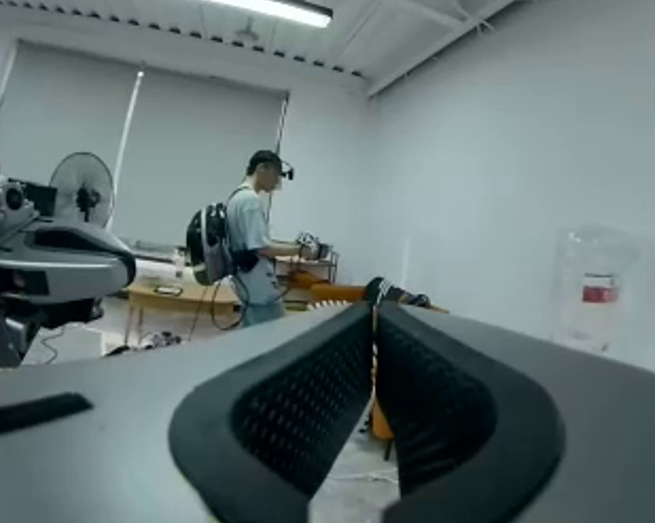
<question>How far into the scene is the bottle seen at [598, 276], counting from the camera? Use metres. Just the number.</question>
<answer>0.863</answer>
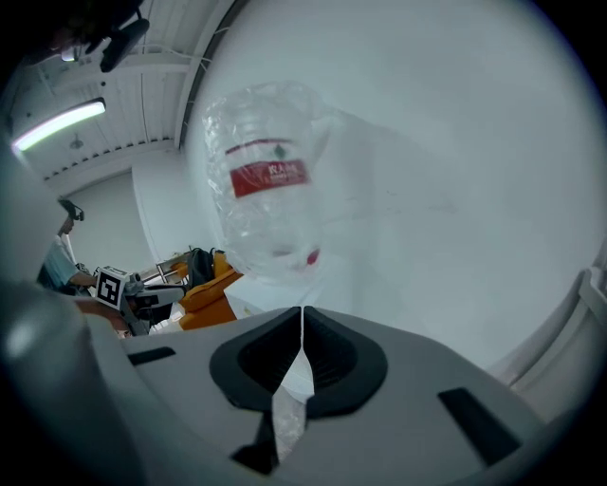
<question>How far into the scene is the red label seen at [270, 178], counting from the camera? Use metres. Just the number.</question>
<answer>0.277</answer>
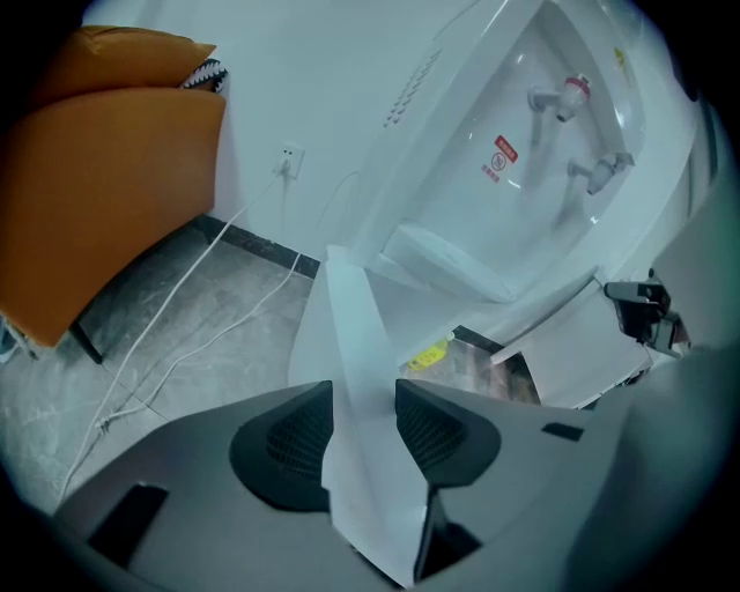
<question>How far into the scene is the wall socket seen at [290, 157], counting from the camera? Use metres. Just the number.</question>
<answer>0.367</answer>
